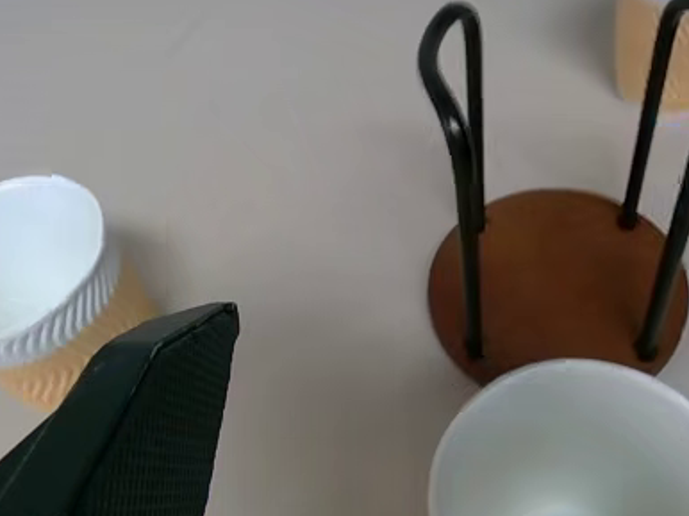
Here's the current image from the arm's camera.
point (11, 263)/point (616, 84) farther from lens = point (616, 84)
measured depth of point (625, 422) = 0.185 meters
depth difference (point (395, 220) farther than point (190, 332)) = 0.238 meters
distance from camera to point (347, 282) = 0.309 meters
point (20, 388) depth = 0.244 meters
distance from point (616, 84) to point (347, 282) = 0.172 meters
